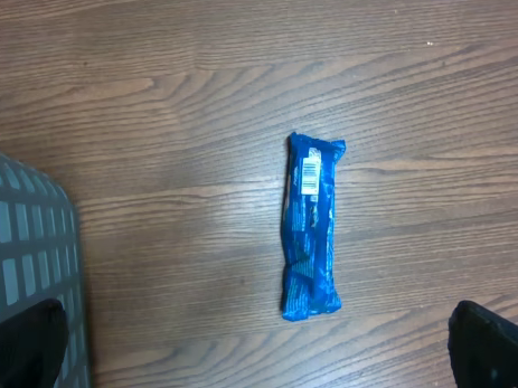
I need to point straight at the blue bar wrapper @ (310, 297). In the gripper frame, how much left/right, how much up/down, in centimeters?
5.8 centimeters to the right; 18.5 centimeters down.
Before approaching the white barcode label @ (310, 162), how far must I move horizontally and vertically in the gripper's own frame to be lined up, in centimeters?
5.8 centimeters to the right; 6.3 centimeters down.
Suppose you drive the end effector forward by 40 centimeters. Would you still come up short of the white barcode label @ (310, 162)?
No.
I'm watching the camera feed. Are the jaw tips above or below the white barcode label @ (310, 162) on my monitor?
Below.
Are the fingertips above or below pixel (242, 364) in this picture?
Above.
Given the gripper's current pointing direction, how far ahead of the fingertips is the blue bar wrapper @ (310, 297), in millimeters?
212 millimeters.
